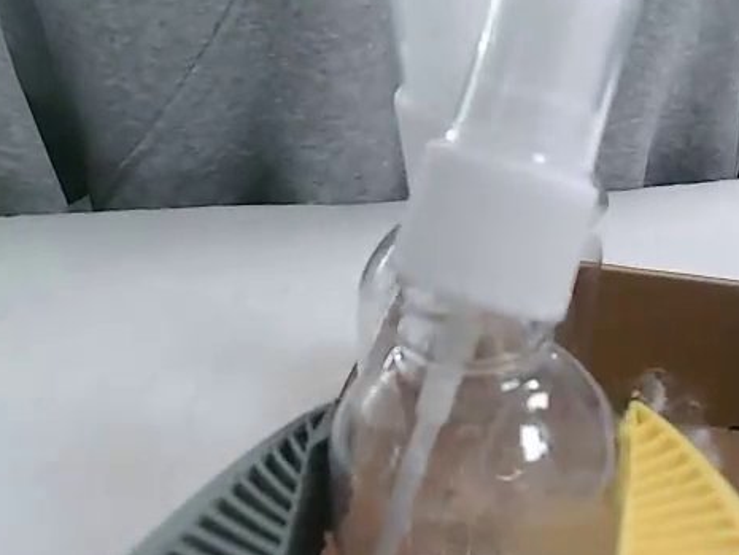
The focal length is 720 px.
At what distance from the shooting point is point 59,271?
0.33 metres

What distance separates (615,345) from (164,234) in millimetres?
223

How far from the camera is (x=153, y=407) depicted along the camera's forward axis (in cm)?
27.0

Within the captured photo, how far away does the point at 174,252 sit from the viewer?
1.144 feet

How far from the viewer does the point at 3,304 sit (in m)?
0.31

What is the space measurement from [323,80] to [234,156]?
6.4 cm

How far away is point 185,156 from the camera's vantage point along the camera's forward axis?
387 mm

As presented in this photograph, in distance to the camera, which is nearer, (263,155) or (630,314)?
(630,314)

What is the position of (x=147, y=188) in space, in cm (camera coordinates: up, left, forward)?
(4.8, 12.1, 39.8)

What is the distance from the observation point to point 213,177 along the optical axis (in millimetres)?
393

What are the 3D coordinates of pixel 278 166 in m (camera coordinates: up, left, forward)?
(0.060, 0.049, 0.388)

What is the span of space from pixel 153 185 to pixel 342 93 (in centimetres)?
11.6

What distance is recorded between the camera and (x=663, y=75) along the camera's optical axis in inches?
15.26

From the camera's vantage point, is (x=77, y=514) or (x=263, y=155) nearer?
(x=77, y=514)

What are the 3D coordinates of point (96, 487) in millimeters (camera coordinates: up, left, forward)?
(-68, 89, 241)

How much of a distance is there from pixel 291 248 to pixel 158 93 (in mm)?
105

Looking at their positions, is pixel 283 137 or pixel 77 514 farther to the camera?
pixel 283 137

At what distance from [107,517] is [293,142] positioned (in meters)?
0.21

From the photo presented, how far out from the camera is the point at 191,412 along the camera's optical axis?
26.9 cm

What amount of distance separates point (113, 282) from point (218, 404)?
0.09m

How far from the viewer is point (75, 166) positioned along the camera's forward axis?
399 millimetres
